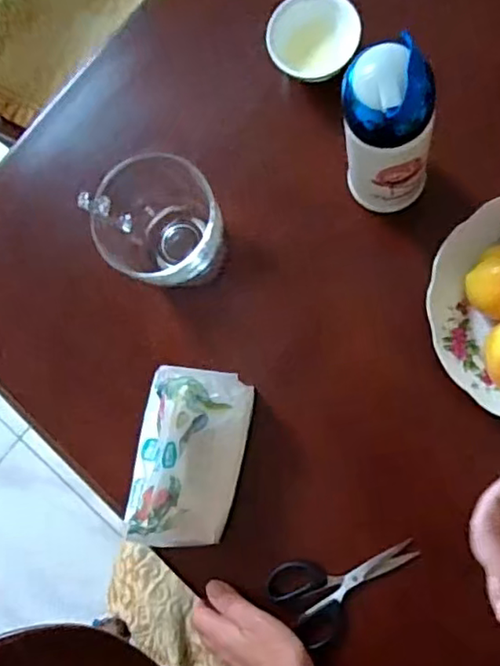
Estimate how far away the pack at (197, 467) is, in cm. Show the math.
Endpoints: (206, 370), (171, 548)
Actual size ≈ 15.6 cm
Size in the image = √((206 - 171)² + (548 - 370)²) = 181 px
Focal length ≈ 600 px
Distance from the camera = focal length × actual size / size in the image = 600 × 15.6 / 181 = 51.7 cm
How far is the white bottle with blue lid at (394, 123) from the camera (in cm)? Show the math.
Endpoints: (388, 40), (388, 214)
Actual size ≈ 13.6 cm
Size in the image = 214 - 40 = 174 px
Distance from the camera = focal length × actual size / size in the image = 600 × 13.6 / 174 = 46.9 cm
